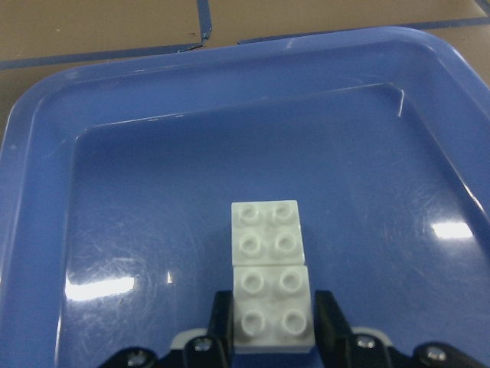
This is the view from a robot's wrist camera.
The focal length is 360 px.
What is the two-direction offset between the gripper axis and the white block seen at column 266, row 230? left 3mm / up 35mm
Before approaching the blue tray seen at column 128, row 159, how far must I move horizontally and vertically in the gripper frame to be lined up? left 83mm / up 66mm
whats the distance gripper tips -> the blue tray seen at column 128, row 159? 123mm
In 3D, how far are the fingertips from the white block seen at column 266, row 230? 37mm
